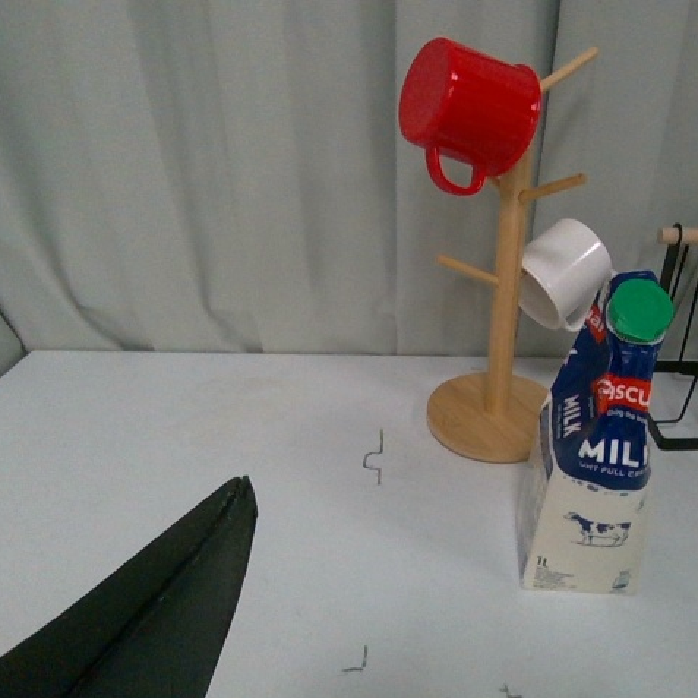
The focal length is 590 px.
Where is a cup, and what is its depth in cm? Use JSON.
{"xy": [470, 106], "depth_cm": 35.4}
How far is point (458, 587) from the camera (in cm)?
38.6
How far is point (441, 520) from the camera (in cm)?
43.7
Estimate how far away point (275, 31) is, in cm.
43.4
